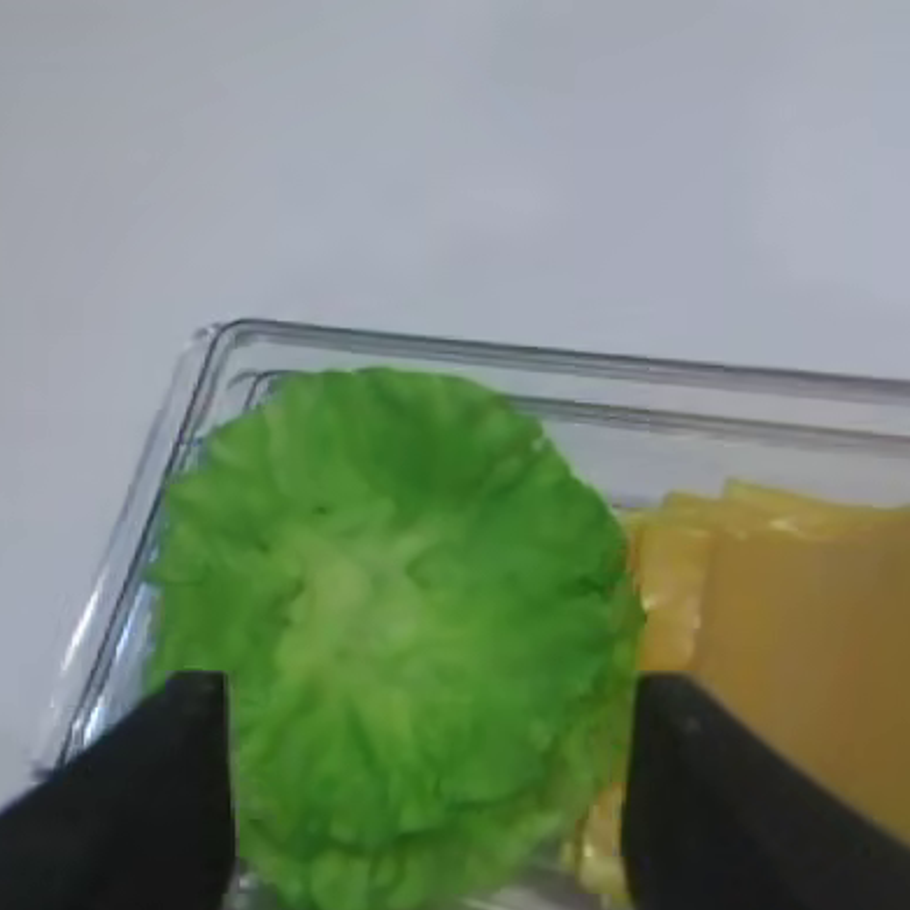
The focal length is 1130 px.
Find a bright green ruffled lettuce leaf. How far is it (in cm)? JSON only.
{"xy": [396, 571], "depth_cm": 27.7}
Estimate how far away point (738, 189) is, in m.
0.343
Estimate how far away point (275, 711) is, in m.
0.261
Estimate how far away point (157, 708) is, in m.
0.106
